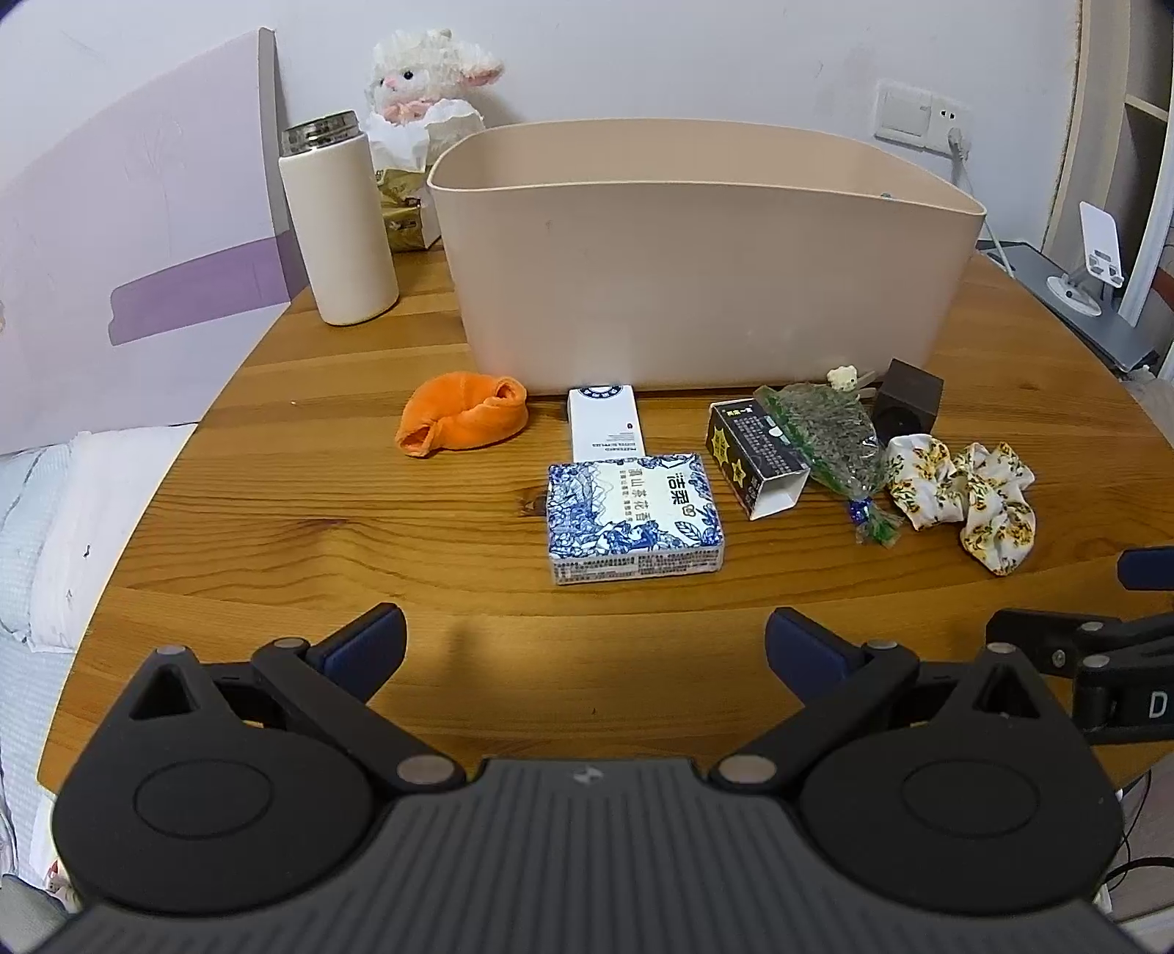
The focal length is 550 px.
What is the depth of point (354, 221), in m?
0.320
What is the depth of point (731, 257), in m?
0.218
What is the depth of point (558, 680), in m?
0.180
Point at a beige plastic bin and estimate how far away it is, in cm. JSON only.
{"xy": [646, 253], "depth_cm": 21.6}
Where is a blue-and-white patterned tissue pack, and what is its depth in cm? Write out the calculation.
Position in the image: (633, 518)
Opposite edges: (548, 525), (716, 511)
Size in pixels = sqrt((716 - 548)**2 + (525 - 511)**2) = 169 px
Actual size ~ 6.3 cm
Depth = focal length * actual size / size in pixels = 550 * 6.3 / 169 = 20.5 cm
